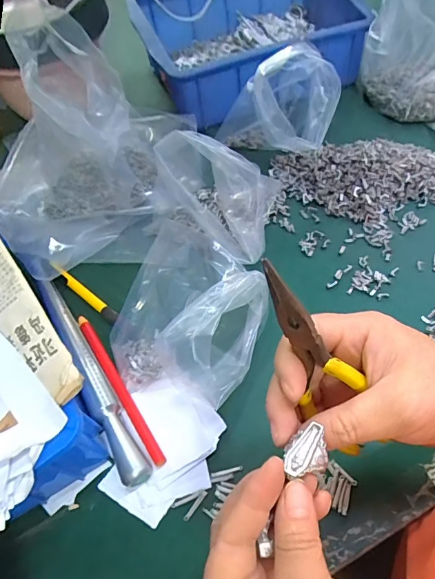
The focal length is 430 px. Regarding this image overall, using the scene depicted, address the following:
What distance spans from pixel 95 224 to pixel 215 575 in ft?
1.14

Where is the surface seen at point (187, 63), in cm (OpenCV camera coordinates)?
(-3.0, -27.6, 59.5)

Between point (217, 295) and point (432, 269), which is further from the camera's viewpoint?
point (432, 269)

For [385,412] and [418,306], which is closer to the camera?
[385,412]

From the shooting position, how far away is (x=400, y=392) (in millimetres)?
187

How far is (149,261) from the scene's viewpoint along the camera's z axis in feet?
1.40

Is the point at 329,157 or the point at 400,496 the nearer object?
the point at 400,496

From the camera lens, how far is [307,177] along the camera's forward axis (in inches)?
17.94

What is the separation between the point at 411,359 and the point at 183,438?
191 mm

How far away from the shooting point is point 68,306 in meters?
0.41

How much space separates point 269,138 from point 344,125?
14.8 cm

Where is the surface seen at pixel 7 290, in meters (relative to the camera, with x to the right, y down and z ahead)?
(-0.137, 0.005, 0.313)

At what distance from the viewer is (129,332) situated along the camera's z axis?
0.38 meters

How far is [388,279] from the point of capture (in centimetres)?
38.3

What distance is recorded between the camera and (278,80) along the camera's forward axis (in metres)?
0.47

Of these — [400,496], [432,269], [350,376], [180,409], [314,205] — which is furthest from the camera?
[314,205]

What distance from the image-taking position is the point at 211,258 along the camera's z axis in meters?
0.37

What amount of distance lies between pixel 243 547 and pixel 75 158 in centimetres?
40.8

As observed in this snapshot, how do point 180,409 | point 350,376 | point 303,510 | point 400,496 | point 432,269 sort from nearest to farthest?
point 303,510 < point 350,376 < point 400,496 < point 180,409 < point 432,269

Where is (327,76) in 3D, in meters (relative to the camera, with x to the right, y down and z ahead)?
(0.116, -0.212, 0.456)

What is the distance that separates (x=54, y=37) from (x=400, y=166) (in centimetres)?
32.4

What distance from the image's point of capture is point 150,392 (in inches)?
13.67
